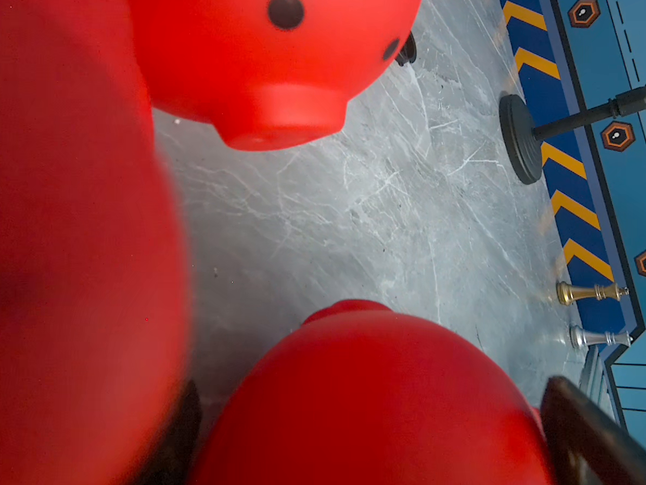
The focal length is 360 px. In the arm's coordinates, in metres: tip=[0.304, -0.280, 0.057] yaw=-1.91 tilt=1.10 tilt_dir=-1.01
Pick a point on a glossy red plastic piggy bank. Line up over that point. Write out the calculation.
Glossy red plastic piggy bank: pixel (374, 425)
Where the gripper would land: (372, 399)
Error right in the picture ≈ -0.019 m
Error up in the picture ≈ 0.000 m
Picture right, in the arm's axes = (cos(yaw), sin(yaw)) = (cos(-1.91), sin(-1.91)) = (-0.333, -0.943)
Picture up, in the arm's axes = (-sin(yaw), cos(yaw)) = (0.943, -0.333)
Move = error right × picture right + error up × picture up = -0.019 × (-0.333, -0.943) + 0.000 × (0.943, -0.333) = (0.006, 0.018) m
Goal = tip + move = (0.304, -0.280) + (0.006, 0.018) = (0.310, -0.262) m
Length of the move = √(0.006² + 0.018²) = 0.019 m
Lined up before moving (within 0.02 m)? 0.019 < 0.02, so yes
